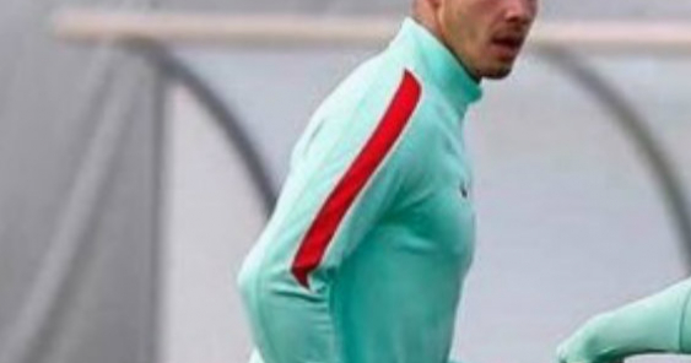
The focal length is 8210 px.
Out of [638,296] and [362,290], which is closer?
[362,290]

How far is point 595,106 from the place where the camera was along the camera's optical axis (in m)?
35.1

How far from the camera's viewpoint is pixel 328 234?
1526cm

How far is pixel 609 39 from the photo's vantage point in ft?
106

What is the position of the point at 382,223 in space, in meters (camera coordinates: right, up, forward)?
(0.07, -0.08, 15.62)

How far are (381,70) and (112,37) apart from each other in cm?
1711

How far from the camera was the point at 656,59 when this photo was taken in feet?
112

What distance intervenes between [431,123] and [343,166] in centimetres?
37

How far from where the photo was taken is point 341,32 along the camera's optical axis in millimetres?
32539

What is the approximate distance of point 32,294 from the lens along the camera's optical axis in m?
44.0

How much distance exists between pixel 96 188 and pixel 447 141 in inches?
1107

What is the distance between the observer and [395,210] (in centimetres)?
1559

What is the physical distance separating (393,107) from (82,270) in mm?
28664

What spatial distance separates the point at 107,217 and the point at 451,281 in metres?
28.1

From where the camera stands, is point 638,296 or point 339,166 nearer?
point 339,166

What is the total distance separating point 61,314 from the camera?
44.1 m

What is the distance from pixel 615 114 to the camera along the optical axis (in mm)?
34898

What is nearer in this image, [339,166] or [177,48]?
[339,166]

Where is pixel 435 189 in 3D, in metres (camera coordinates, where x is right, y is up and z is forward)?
(0.17, -0.02, 15.63)

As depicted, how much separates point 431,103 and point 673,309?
23.8 inches

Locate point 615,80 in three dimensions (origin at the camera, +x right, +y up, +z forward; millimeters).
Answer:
(1137, 426, 34555)
